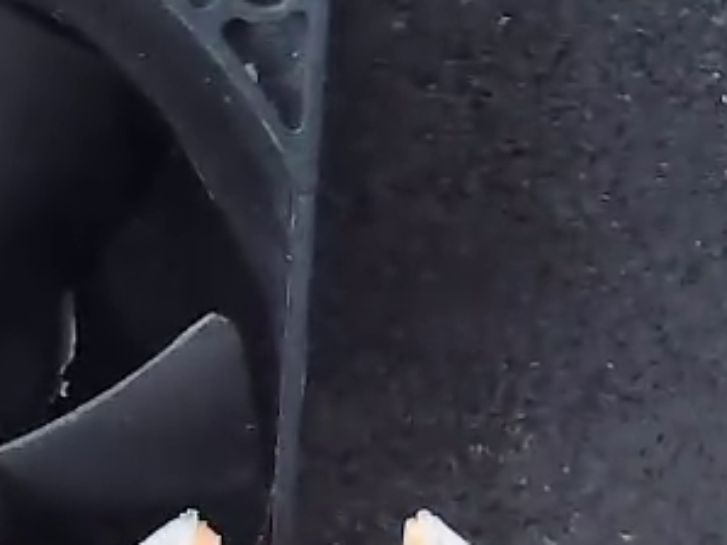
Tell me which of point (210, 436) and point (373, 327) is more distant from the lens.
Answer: Point (373, 327)
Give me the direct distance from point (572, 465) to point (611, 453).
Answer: 0.4 cm
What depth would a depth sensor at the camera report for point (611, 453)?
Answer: 13.9 cm
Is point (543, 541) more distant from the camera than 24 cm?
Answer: No
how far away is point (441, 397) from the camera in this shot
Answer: 13.6 cm
